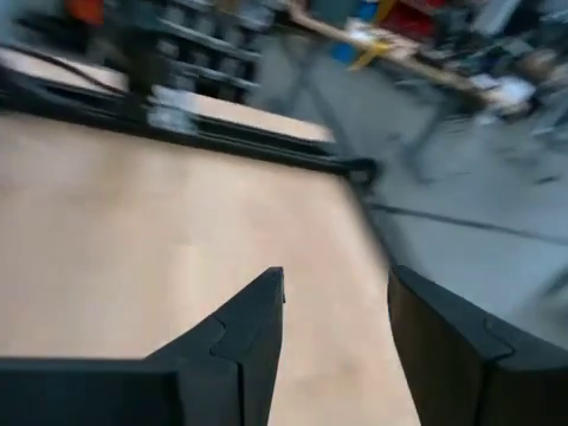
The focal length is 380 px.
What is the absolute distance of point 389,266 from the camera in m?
0.570

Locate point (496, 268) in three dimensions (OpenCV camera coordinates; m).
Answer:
(1.401, 0.363, 2.445)

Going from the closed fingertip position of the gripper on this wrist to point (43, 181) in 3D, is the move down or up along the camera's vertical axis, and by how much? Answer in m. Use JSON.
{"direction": "up", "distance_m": 0.056}

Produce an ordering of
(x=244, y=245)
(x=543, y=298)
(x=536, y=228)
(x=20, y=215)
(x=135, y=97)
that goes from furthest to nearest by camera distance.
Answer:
(x=536, y=228) > (x=543, y=298) > (x=135, y=97) > (x=244, y=245) > (x=20, y=215)

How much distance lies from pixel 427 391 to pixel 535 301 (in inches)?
108.60

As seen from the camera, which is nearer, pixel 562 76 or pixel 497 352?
pixel 497 352

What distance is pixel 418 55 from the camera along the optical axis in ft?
8.208

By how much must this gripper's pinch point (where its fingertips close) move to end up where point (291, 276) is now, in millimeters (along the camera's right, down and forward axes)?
(-4, 61, 374)

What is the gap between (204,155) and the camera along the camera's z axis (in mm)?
618

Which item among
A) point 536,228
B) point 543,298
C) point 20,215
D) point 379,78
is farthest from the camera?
point 379,78

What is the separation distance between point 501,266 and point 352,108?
81.24 inches

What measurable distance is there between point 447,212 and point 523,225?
2.816 feet

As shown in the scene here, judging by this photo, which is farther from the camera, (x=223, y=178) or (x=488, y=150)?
(x=488, y=150)

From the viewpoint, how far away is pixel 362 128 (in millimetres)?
3497

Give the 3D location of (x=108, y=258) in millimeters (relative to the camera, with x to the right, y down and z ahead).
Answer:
(-185, 48, 407)

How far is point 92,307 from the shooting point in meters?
0.360

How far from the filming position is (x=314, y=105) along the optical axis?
3.476 meters

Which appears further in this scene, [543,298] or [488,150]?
[488,150]

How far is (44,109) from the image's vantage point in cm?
54.0

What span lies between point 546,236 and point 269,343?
148.07 inches

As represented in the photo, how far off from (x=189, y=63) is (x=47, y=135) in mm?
1964

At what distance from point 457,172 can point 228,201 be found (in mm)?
3388

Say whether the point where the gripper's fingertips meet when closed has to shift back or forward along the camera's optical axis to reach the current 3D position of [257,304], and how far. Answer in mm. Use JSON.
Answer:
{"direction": "back", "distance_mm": 30}

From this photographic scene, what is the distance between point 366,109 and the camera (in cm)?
393.4

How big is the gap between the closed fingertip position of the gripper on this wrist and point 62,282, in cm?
34.8

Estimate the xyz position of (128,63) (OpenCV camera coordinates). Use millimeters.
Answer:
(-209, -202, 519)

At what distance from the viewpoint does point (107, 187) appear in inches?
19.14
